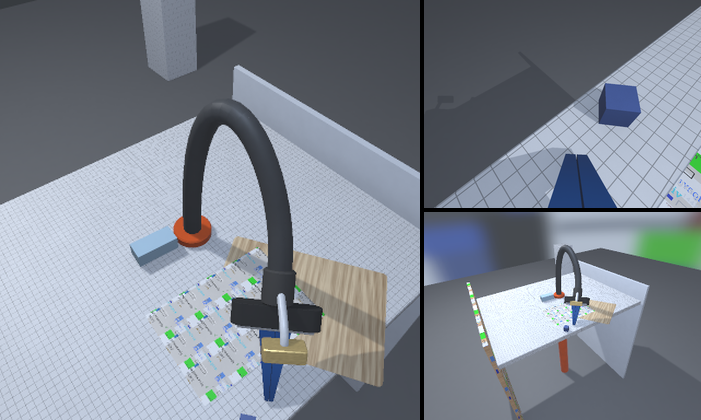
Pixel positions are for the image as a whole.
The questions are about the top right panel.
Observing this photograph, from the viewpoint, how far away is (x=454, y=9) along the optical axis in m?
2.151

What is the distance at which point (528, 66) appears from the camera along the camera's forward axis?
59.51 inches

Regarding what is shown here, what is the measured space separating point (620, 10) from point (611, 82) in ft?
8.448

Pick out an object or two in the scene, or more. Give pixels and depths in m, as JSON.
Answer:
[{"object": "block", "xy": [618, 105], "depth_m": 0.114}]

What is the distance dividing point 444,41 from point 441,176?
1562 mm

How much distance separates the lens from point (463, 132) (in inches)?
43.70

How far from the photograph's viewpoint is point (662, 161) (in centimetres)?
11.6

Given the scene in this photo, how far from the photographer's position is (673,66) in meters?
0.178

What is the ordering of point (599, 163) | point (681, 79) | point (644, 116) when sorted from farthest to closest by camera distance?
point (681, 79) → point (644, 116) → point (599, 163)

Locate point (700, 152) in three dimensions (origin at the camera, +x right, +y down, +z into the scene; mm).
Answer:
(112, 39, 120)

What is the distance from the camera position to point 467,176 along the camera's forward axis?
947mm

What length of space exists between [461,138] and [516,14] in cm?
181.6

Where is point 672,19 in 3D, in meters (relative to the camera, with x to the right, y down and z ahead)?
(1.543, -1.190, 2.082)

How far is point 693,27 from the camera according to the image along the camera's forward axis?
22.7cm

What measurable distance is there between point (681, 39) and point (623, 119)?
179 mm

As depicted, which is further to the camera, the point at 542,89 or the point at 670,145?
the point at 542,89

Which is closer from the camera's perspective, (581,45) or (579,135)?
(579,135)

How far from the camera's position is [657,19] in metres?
2.084
